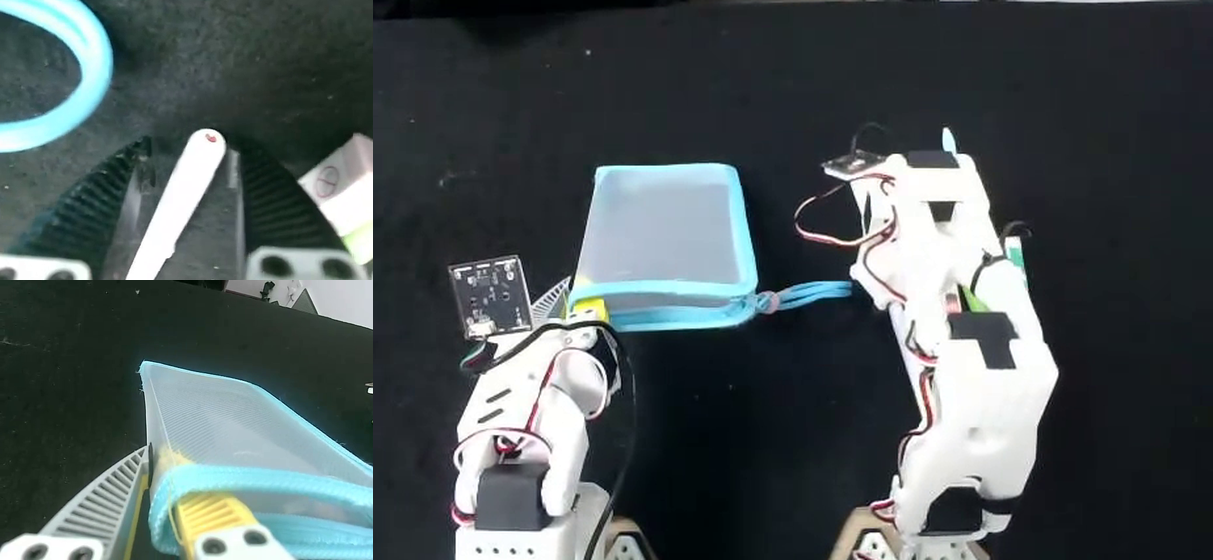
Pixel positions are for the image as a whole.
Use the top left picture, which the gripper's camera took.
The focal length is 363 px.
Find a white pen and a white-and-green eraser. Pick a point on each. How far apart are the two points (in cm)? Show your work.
White pen: at (173, 213), depth: about 14.1 cm
White-and-green eraser: at (363, 188), depth: about 10.2 cm
Gap in the image plane: about 5.7 cm
Depth gap = 14.1 - 10.2 = 3.9 cm
Total distance = sqrt(gap in the image plane^2 + depth gap^2) = sqrt(5.7^2 + 3.9^2) = 6.9 cm
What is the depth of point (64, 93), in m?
0.115
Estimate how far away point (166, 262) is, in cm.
17.4
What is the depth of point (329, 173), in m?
0.111
